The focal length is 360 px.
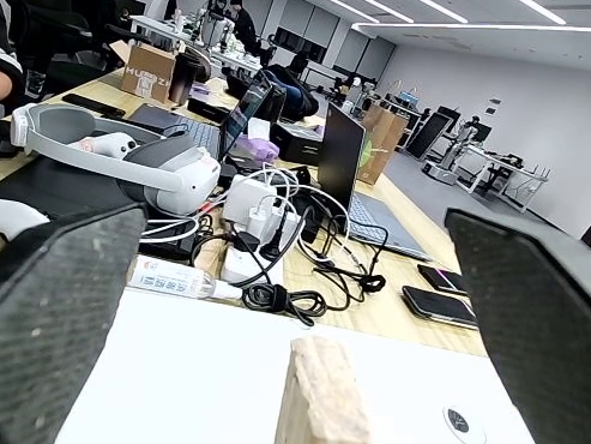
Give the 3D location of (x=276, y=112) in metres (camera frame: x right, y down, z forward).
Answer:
(-0.059, -0.339, 1.099)

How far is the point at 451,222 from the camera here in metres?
0.091

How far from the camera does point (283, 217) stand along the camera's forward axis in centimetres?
56.8

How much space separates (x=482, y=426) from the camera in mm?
461

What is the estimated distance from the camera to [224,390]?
0.365 metres

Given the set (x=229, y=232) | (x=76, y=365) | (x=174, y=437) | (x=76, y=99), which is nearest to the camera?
(x=76, y=365)

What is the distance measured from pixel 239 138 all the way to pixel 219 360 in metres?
0.716

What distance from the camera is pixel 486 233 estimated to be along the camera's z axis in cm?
7.7

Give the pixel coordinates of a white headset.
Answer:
(119, 149)

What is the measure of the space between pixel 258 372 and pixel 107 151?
0.420m

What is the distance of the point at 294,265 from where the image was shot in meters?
0.637

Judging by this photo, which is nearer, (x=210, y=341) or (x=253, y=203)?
(x=210, y=341)

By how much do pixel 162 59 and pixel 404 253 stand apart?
0.922 meters

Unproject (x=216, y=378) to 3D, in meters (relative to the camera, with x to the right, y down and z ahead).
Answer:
(-0.079, 0.156, 0.372)

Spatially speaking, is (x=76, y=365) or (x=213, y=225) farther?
(x=213, y=225)

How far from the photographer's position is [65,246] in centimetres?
6.2

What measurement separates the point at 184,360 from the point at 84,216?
0.344 metres

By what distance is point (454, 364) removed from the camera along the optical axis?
1.816ft
